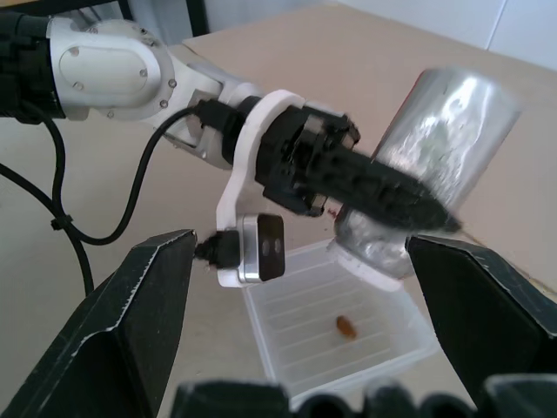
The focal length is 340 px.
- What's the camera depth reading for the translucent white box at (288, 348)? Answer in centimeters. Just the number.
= 25.4
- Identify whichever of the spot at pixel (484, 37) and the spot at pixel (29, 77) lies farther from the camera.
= spot at pixel (484, 37)
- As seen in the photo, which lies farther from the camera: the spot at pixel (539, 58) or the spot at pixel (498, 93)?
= spot at pixel (539, 58)
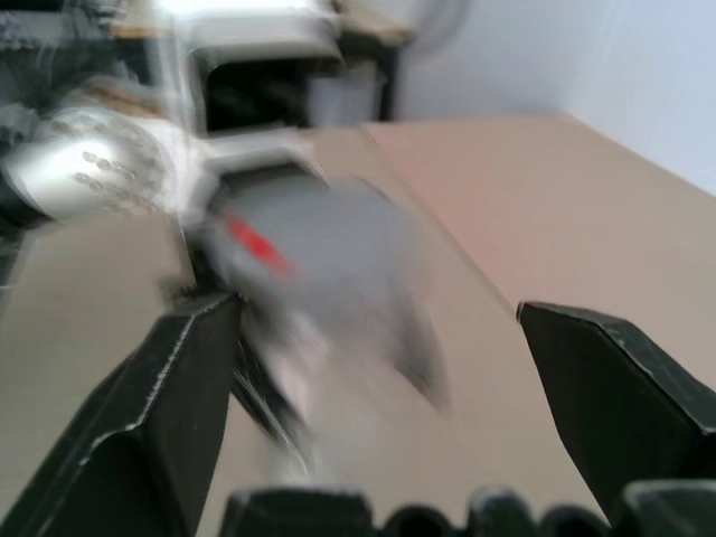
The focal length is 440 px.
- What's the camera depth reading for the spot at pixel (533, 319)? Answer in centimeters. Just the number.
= 9.8
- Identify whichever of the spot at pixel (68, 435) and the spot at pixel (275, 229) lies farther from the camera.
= spot at pixel (275, 229)
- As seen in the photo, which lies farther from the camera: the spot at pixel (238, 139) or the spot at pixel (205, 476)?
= spot at pixel (238, 139)
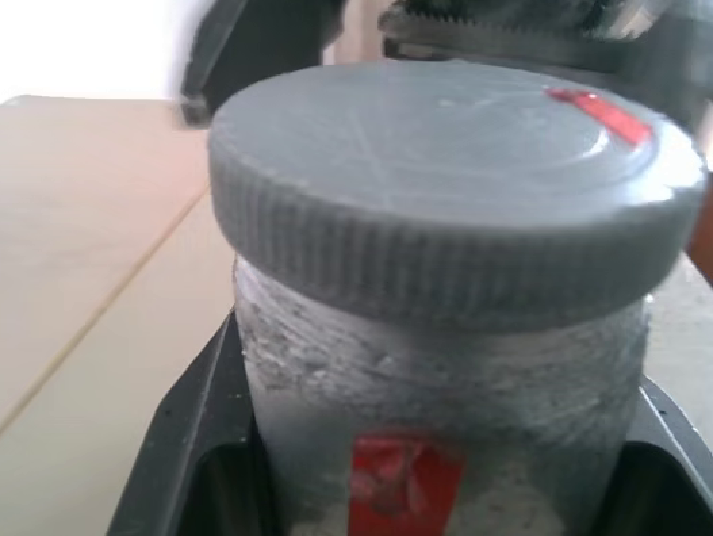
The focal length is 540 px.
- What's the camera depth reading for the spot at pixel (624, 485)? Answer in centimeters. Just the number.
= 6.5
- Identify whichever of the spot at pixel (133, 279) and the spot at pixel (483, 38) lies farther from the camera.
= spot at pixel (133, 279)
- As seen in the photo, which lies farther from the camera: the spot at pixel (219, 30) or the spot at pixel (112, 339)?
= spot at pixel (112, 339)
